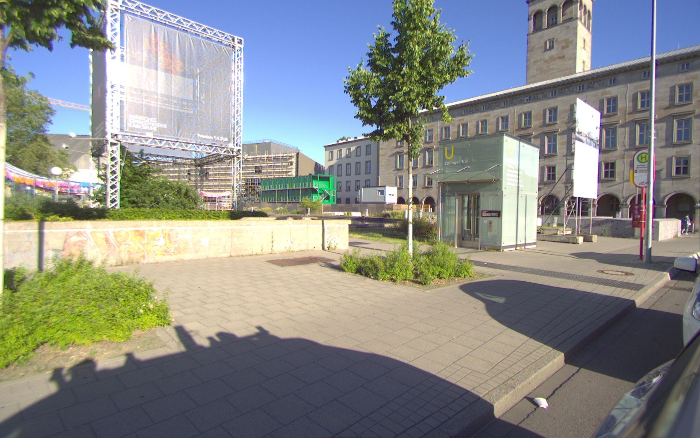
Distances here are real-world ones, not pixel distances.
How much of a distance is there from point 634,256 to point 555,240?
6268mm

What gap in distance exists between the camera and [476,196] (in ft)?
47.8

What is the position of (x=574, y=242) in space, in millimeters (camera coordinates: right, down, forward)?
(10855, 1280, 17117)

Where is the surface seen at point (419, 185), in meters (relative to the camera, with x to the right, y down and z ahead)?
(14.51, -5.59, 70.78)

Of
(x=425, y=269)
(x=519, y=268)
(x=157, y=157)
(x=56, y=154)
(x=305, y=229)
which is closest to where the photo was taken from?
(x=425, y=269)

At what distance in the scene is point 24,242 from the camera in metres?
6.77

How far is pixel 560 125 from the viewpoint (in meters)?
52.3

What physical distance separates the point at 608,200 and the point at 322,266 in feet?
186

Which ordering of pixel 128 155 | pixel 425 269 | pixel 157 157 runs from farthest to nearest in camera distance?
pixel 157 157
pixel 128 155
pixel 425 269

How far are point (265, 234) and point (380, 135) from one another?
415cm

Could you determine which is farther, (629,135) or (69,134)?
(629,135)

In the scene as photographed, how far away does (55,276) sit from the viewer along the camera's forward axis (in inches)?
179

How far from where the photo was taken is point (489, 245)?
13648mm

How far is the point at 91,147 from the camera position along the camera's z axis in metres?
16.4

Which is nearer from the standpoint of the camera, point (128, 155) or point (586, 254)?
point (586, 254)

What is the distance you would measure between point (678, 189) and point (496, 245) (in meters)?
44.8

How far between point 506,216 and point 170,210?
12588 millimetres

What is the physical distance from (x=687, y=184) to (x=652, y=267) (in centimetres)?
4587

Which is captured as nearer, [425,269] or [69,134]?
[425,269]

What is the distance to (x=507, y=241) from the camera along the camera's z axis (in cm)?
1341

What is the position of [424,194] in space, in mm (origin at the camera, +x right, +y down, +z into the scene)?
(15224, -3804, 69985)

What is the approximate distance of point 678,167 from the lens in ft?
140

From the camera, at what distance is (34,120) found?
2272 inches
